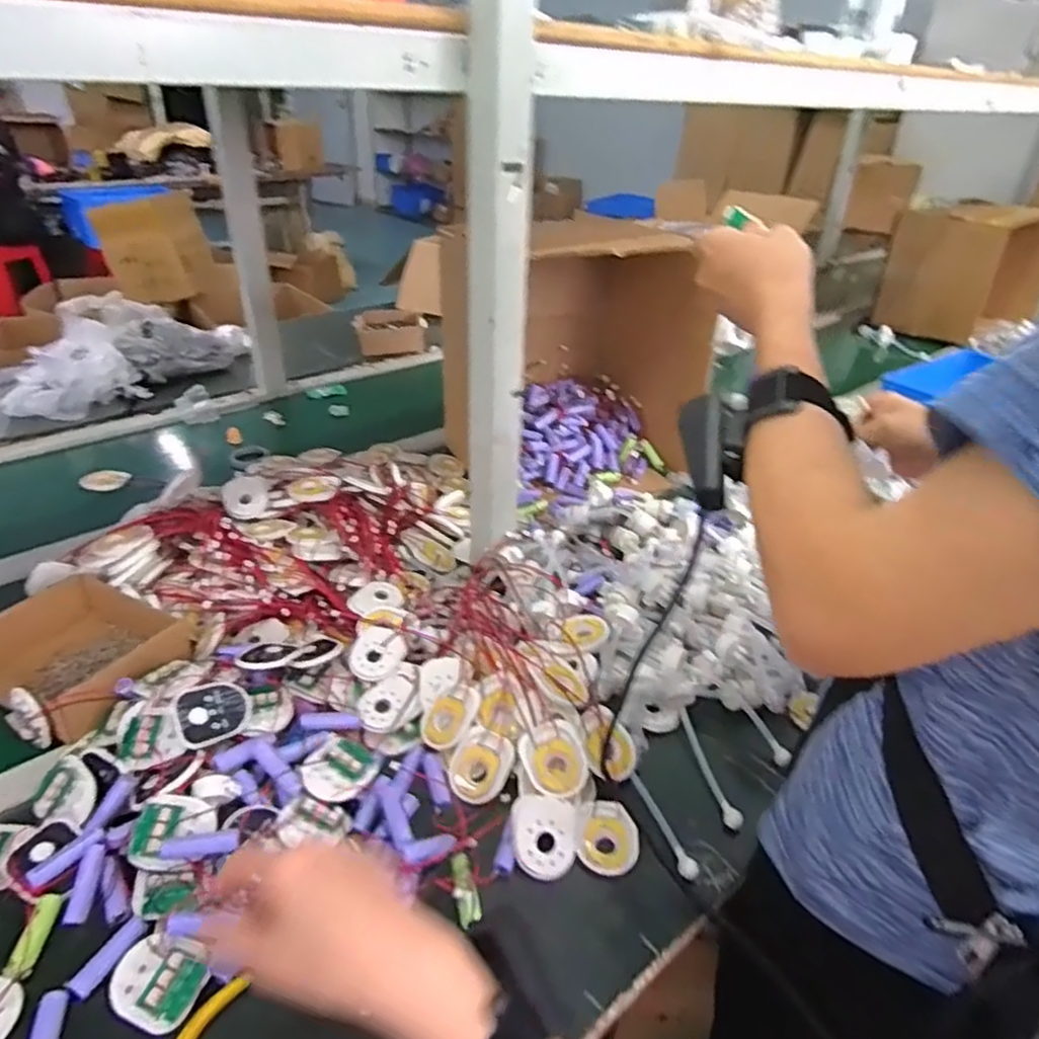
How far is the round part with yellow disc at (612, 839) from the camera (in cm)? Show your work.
Edges: (608, 800), (608, 877)
Actual size ≈ 5.9 cm
Apparent size = 877 - 800 = 77 px
Focal length ≈ 680 px
Distance = focal length * actual size / apparent size = 680 * 5.9 / 77 = 52.1 cm
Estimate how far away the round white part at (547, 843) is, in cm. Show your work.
Edges: (544, 795), (544, 882)
Actual size ≈ 6.5 cm
Apparent size = 882 - 795 = 87 px
Distance = focal length * actual size / apparent size = 680 * 6.5 / 87 = 50.8 cm
